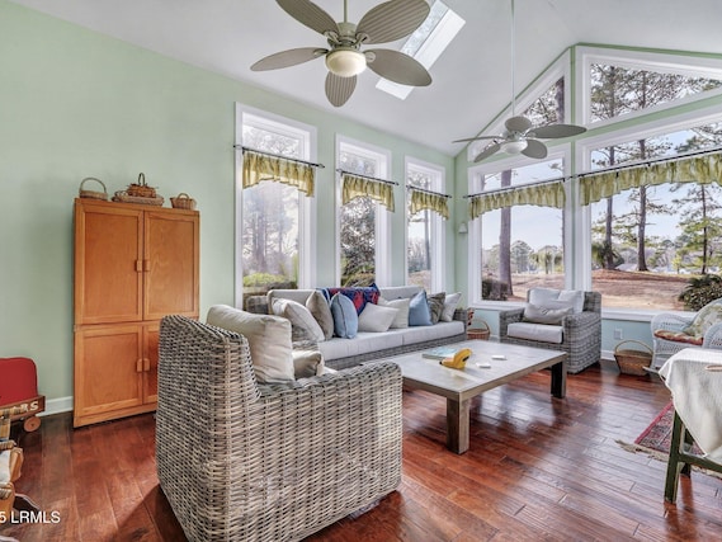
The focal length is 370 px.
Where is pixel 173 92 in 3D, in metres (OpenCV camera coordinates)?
(-1.77, -1.69, 3.51)

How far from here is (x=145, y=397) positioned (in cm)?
295

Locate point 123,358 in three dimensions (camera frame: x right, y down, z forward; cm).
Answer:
(-182, 67, 286)

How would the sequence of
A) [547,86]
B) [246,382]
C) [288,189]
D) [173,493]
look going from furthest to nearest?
1. [547,86]
2. [288,189]
3. [173,493]
4. [246,382]

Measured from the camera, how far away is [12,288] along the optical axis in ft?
9.14

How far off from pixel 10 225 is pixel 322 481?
2981mm

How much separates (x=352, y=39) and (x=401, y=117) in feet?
10.2

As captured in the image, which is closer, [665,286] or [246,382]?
[246,382]

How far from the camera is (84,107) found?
3072mm

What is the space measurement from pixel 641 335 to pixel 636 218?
1.46m

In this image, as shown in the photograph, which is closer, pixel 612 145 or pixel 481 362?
pixel 481 362

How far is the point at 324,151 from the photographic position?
4.61 metres

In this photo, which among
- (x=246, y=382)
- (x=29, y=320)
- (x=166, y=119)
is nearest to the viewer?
(x=246, y=382)

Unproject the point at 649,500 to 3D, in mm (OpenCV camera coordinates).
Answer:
(1434, 1142, 1821)

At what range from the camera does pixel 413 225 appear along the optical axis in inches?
229

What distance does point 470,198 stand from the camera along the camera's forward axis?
612 centimetres

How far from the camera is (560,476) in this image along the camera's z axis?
205 centimetres

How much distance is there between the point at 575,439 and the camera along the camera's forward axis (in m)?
2.49

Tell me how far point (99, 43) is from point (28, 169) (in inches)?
48.2

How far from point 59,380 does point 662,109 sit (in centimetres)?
674

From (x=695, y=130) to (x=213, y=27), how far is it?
17.3 ft

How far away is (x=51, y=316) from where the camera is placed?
2.94m
